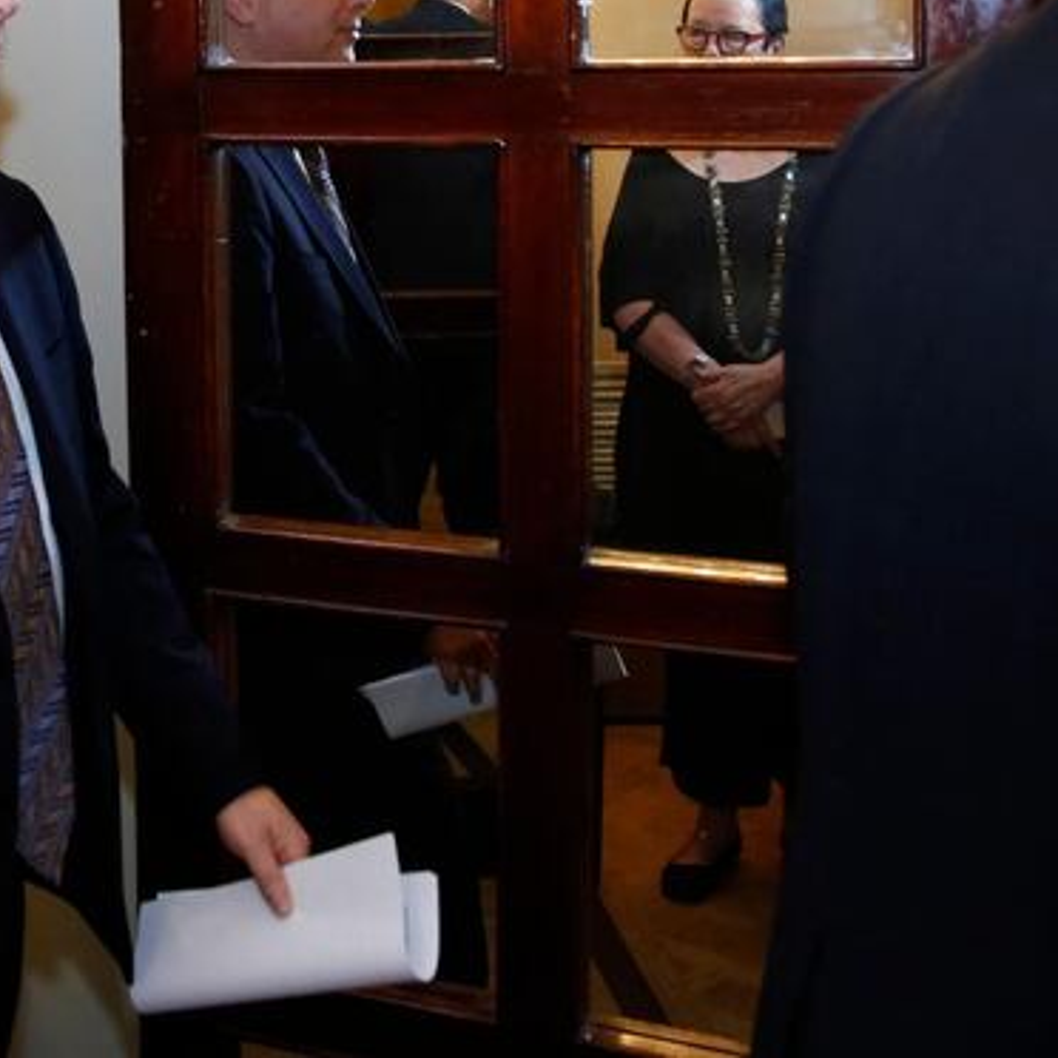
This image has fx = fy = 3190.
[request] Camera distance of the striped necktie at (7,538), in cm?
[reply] 244.4 cm
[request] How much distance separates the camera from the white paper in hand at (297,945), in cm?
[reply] 240.2 cm
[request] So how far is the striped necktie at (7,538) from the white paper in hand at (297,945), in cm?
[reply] 37.9 cm
